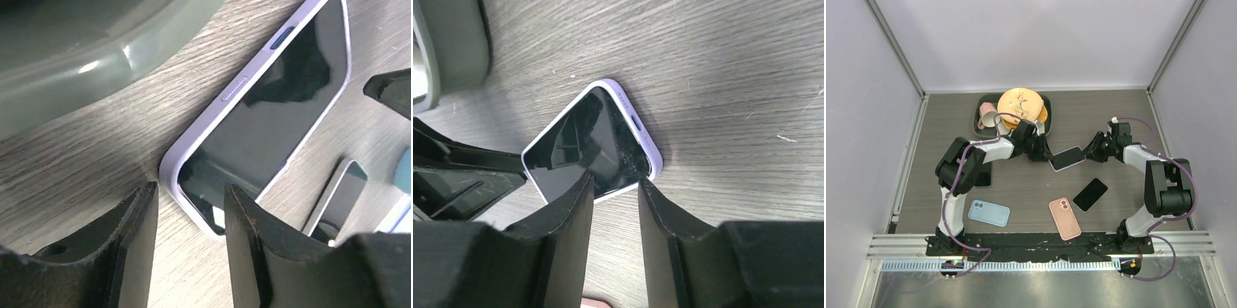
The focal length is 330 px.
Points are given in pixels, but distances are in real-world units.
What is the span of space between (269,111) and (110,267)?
0.434 feet

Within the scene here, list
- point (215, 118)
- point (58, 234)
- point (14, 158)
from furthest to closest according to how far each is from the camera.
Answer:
1. point (215, 118)
2. point (58, 234)
3. point (14, 158)

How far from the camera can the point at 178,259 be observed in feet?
0.617

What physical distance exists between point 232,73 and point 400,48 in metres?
0.231

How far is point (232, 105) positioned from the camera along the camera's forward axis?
6.06 inches

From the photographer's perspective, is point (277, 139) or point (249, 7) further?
point (277, 139)

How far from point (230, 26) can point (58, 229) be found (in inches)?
4.60

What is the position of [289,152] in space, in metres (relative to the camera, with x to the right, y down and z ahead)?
(0.053, -0.001, 0.208)

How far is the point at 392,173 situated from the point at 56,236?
1.485ft

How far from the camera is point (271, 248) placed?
0.071 m

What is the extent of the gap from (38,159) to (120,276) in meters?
0.061

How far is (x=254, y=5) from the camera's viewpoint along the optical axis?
0.157 metres

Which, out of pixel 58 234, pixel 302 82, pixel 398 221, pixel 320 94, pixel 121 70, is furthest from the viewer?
pixel 398 221

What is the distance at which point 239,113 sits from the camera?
0.160 metres

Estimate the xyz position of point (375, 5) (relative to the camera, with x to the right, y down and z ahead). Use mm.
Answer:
(127, -112, 243)

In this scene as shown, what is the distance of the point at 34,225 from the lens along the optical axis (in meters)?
0.120

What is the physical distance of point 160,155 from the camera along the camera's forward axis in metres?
0.151

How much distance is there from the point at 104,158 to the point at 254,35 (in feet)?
0.320

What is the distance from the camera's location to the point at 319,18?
0.177 meters

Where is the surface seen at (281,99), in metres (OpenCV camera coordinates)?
(0.042, -0.030, 0.181)

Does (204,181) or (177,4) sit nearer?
(177,4)

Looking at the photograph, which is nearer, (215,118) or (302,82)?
(215,118)

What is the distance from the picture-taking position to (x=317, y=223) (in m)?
0.295
